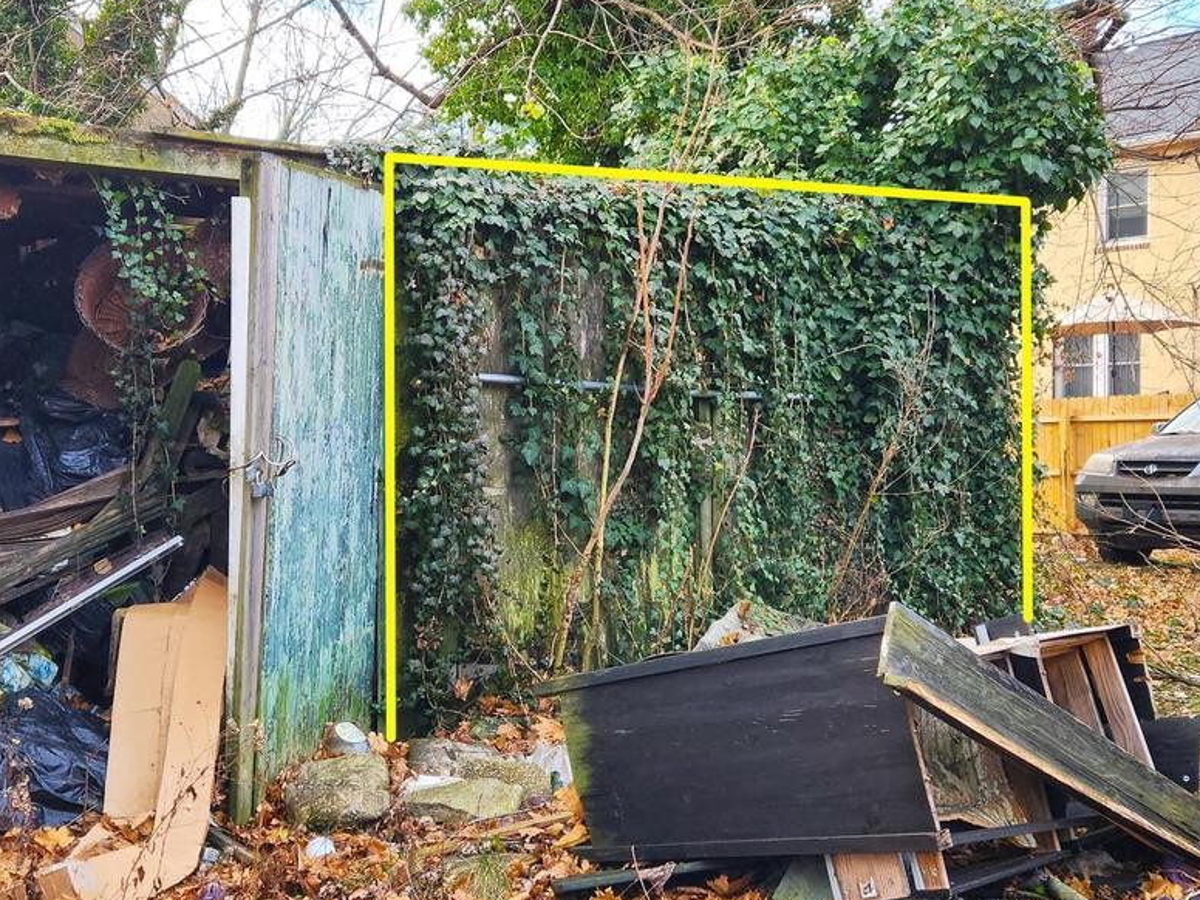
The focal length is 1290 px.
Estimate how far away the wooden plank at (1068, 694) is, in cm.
488.7
